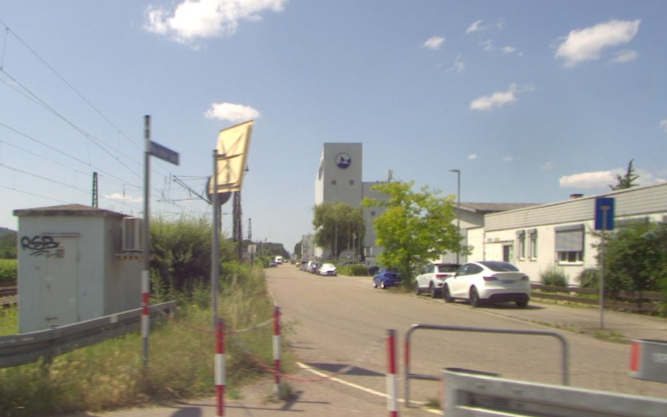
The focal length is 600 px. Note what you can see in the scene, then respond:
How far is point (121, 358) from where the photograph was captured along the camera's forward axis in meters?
6.83

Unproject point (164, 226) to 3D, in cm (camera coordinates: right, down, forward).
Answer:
(-519, 52, 1809)

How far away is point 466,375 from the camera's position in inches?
322

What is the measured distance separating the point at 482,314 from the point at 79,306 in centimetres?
1323

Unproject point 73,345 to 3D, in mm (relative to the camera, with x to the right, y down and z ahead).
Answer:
(-3029, 1530, 6651)

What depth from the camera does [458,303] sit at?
82.6 ft

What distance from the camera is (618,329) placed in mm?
15287

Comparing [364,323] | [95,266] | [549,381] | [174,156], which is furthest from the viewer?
[364,323]

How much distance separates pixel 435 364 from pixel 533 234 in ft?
98.3

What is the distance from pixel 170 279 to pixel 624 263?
537 inches

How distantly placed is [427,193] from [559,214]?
699 centimetres

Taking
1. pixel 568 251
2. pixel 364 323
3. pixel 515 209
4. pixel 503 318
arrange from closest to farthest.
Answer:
pixel 364 323 → pixel 503 318 → pixel 568 251 → pixel 515 209

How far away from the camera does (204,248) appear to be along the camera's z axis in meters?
15.3

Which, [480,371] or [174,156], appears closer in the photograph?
[174,156]

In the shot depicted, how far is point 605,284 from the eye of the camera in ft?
68.3

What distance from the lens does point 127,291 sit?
12.0 m

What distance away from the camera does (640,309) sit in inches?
750

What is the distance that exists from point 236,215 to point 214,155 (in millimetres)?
54724

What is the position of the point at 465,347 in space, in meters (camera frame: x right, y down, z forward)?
(2.39, 2.45, 11.24)

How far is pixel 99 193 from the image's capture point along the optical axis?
6290cm

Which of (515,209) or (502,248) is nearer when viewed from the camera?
(502,248)

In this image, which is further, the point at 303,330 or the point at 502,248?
the point at 502,248

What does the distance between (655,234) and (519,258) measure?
21.1m
